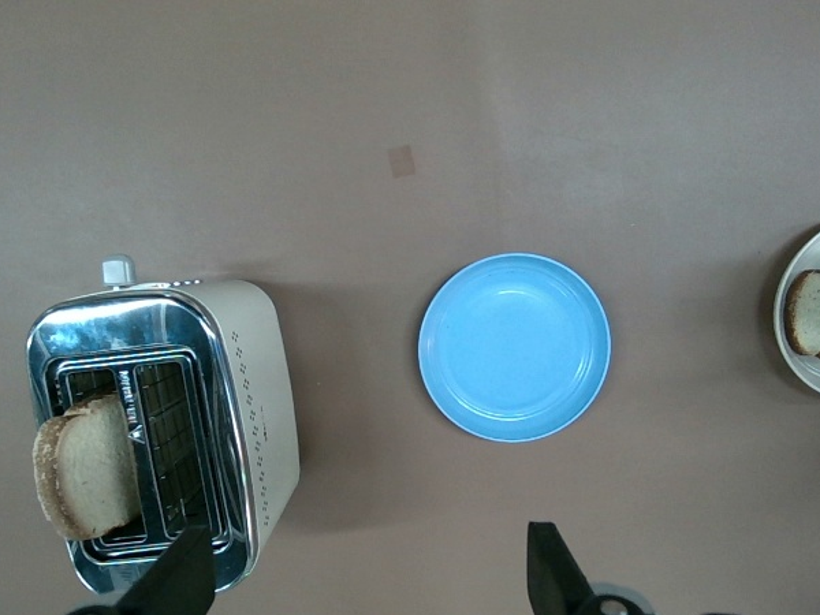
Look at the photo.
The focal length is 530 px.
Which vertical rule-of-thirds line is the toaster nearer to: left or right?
Left

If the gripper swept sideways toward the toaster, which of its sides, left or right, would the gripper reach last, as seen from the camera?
Left

